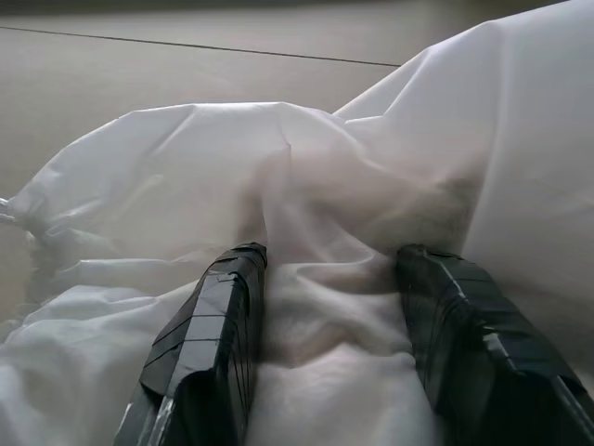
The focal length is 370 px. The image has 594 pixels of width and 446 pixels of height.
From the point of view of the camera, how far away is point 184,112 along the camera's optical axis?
0.114 metres

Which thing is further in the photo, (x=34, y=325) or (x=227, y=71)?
(x=227, y=71)

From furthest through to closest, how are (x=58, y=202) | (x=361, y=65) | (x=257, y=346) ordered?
(x=361, y=65) > (x=58, y=202) > (x=257, y=346)

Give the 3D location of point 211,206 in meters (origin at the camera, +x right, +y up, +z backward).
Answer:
(-0.023, 0.005, -0.110)

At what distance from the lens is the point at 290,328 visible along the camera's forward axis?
0.084 meters

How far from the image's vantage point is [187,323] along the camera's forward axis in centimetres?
6.4

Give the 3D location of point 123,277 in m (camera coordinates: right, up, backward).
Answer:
(-0.046, -0.015, -0.105)

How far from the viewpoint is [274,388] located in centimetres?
7.4

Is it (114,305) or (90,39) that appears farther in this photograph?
(90,39)

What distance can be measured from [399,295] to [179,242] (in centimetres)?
6.5

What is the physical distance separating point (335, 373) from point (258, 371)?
1.7 centimetres

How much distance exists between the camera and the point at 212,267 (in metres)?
0.079

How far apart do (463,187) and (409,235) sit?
0.018m

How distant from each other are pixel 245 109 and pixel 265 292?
0.054 meters

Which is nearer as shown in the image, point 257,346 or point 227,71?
point 257,346

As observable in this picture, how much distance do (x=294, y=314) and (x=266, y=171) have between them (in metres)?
0.041

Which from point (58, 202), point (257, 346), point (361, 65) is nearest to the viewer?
point (257, 346)

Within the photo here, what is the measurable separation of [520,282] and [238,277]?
0.216ft

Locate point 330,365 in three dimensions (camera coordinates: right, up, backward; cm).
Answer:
(0.9, -2.9, -7.5)

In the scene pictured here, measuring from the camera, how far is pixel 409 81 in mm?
101

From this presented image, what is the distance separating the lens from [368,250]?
0.324 ft

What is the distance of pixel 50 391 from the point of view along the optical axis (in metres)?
0.076

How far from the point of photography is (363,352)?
78 mm
